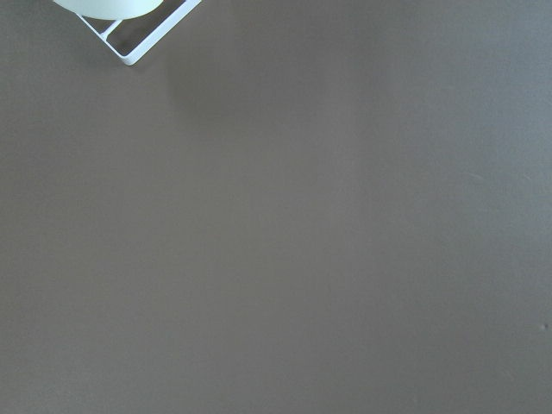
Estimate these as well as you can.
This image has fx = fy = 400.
1. Give me the range from the camera to the spot at (x=474, y=366). Measure in m. Reply in plain English.
0.329 metres.
2. Is the spot at (x=248, y=353) nearer than 0.2 metres to the camera or not? Reply YES or NO.
NO
3. Find the real distance, not the image one, between the spot at (x=379, y=349) and the spot at (x=474, y=366). Measure in m. Reply in plain English.
It's about 0.082 metres.
4. Checking: how far is the spot at (x=44, y=179) from my camera right now? Measure in m. Reply in plain English.
0.312 metres.
5. Along the viewing direction, how far away is the spot at (x=54, y=247)? Measure in m. Reply in plain English.
Estimated at 0.310 metres.
